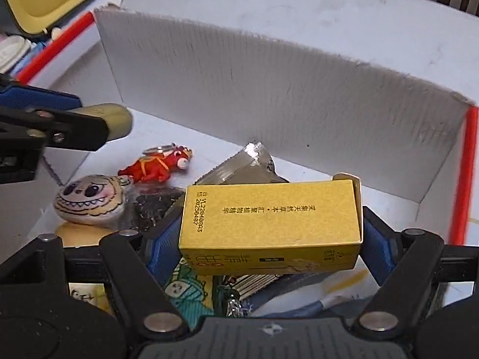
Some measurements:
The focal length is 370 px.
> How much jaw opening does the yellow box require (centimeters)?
About 3.3 centimeters
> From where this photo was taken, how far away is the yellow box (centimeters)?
About 12.2 centimeters
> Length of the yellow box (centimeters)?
About 6.3 centimeters
